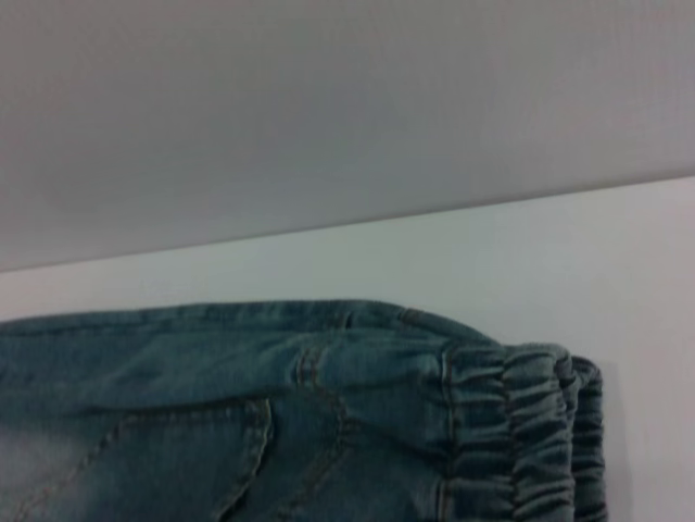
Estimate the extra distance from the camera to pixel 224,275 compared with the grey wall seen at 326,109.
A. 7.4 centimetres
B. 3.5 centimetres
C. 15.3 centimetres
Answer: A. 7.4 centimetres
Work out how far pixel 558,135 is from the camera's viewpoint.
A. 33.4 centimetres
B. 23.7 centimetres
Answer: A. 33.4 centimetres
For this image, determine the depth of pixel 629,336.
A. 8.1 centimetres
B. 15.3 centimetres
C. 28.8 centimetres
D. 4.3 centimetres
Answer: C. 28.8 centimetres
